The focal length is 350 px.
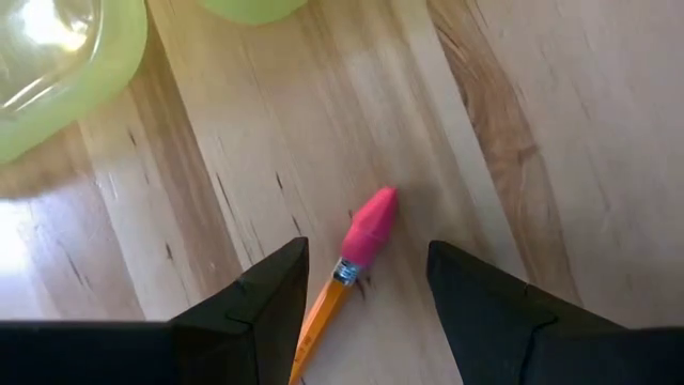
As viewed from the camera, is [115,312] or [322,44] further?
[115,312]

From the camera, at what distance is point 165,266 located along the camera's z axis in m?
0.123

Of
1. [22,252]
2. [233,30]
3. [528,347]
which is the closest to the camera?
[528,347]

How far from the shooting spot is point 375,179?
4.19 inches

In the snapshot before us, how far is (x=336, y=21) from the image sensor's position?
0.106 m

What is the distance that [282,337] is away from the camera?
0.075 metres

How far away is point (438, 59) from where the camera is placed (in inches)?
3.97

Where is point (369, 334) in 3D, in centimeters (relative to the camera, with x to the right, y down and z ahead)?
(0.8, 4.4, 11.0)

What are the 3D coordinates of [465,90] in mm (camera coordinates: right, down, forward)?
(35, -30, 100)

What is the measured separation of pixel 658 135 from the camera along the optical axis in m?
0.091

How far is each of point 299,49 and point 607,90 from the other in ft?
0.291

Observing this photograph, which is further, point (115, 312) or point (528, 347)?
point (115, 312)

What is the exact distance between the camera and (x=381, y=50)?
0.104 metres

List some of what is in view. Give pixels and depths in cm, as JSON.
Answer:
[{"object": "pink eraser", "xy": [369, 227], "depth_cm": 10.0}]

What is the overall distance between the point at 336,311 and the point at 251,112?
6.9 cm

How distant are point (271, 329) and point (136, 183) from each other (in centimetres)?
8.8

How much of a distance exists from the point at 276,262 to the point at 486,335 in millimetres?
50

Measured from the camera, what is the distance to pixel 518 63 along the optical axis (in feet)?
0.318
